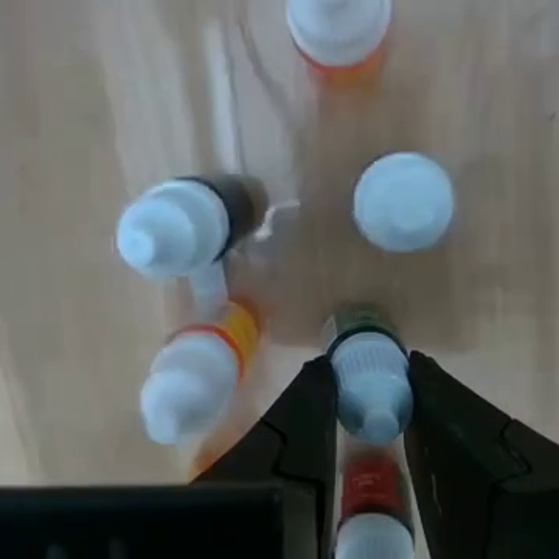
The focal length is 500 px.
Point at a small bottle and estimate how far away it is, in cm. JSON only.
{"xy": [204, 359], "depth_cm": 8.9}
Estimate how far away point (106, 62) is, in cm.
11.3
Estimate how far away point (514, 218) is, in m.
0.115
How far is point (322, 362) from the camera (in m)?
0.101
